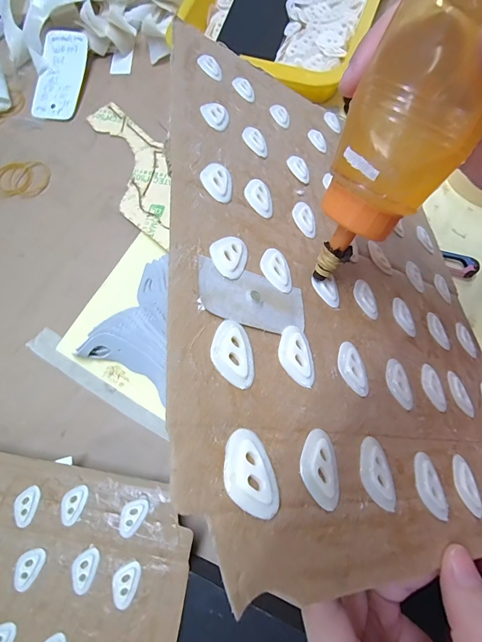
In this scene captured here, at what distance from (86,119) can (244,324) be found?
1.210ft

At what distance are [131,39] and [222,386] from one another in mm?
459

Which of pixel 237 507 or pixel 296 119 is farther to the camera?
pixel 296 119

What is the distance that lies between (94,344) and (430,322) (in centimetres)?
25.5

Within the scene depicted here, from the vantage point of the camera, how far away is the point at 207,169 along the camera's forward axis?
0.584 feet

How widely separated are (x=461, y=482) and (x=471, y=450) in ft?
0.093

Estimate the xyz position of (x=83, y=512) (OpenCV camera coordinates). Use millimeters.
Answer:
(-110, 134, 248)

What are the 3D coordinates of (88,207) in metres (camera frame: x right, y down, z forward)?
(-0.153, -0.113, 0.355)

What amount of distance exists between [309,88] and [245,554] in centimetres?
38.5

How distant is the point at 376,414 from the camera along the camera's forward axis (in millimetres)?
158

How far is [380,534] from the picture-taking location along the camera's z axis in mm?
129

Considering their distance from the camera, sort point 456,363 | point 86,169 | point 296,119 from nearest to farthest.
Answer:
point 456,363, point 296,119, point 86,169

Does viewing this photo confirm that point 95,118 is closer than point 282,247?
No

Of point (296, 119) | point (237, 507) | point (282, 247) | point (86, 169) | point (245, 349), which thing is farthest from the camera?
point (86, 169)

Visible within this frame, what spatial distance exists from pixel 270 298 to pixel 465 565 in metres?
0.131

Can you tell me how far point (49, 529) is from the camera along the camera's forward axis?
244 millimetres

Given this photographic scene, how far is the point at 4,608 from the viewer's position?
0.228 metres

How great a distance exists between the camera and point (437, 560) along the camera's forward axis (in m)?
0.142

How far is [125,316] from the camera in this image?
0.992 feet

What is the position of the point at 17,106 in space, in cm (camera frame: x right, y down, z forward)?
(-25.0, -24.1, 39.8)

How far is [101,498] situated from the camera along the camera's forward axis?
25.2 centimetres

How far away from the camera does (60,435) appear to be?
11.33 inches
